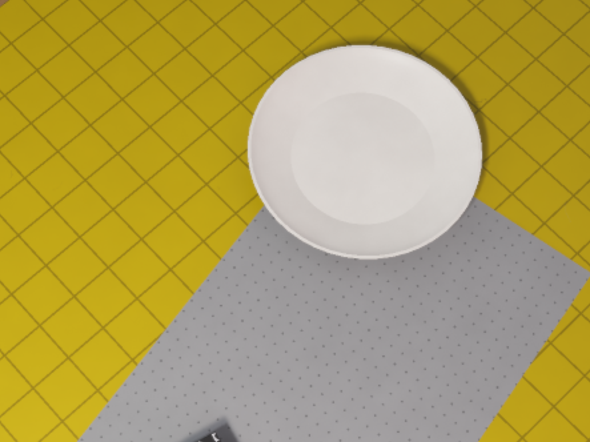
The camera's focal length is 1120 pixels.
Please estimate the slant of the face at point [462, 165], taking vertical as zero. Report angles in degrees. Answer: 62
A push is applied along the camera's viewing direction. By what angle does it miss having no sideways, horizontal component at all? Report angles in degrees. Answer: 21
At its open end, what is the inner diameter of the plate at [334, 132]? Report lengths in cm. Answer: 16.7
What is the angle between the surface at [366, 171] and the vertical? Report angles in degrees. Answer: 90
